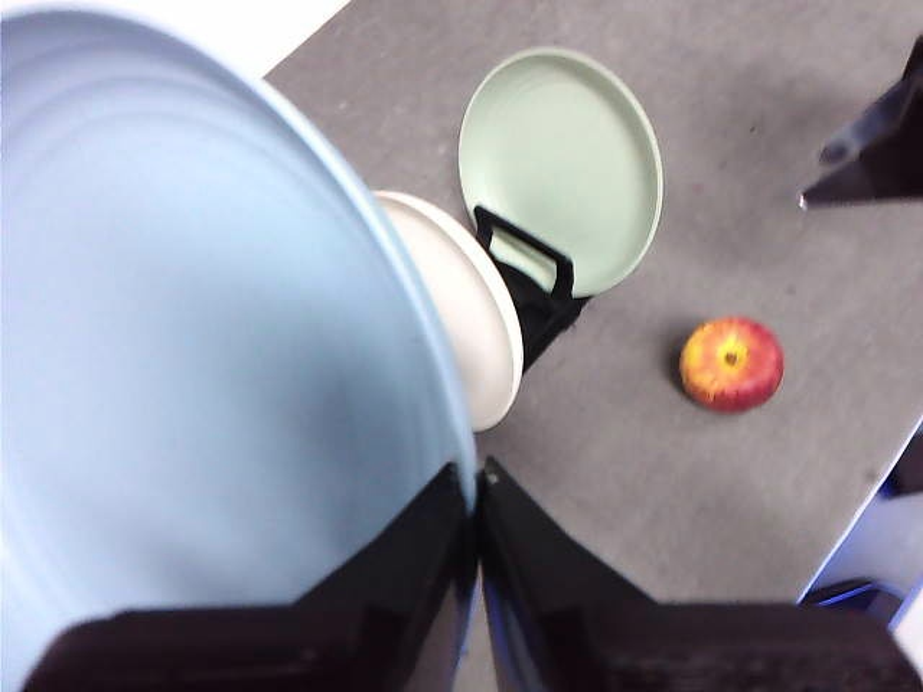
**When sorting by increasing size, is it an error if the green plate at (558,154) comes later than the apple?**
No.

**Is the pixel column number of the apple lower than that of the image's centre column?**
No.

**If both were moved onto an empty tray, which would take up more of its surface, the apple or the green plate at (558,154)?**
The green plate.

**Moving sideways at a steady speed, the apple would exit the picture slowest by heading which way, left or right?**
Left.

